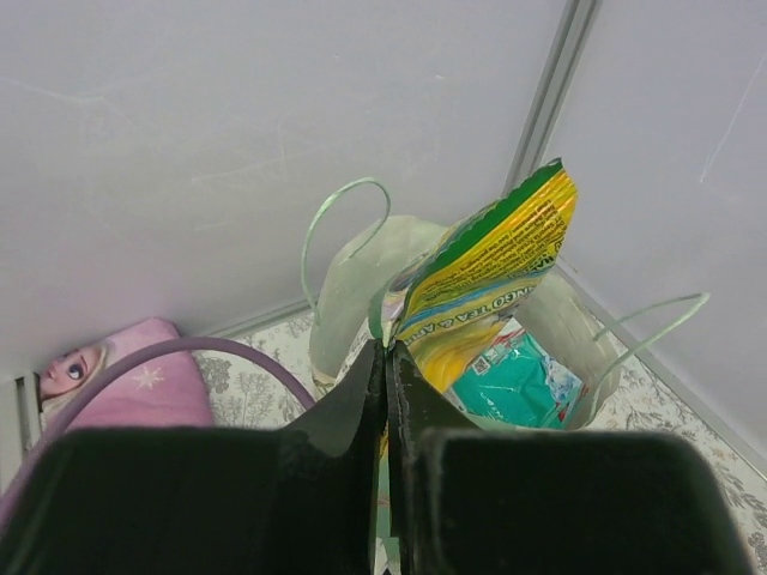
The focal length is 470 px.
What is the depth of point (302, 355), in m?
0.60
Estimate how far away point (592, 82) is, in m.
0.61
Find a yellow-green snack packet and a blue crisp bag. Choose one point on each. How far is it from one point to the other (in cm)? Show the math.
Yellow-green snack packet: pixel (448, 304), depth ~ 14.1 cm
Blue crisp bag: pixel (515, 383), depth ~ 34.2 cm
Difference across the image ~ 9.8 cm
Depth difference = 34.2 - 14.1 = 20.1 cm
Straight-line distance = sqrt(difference across the image**2 + depth difference**2) = sqrt(9.8**2 + 20.1**2) = 22.4 cm
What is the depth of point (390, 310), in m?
0.14
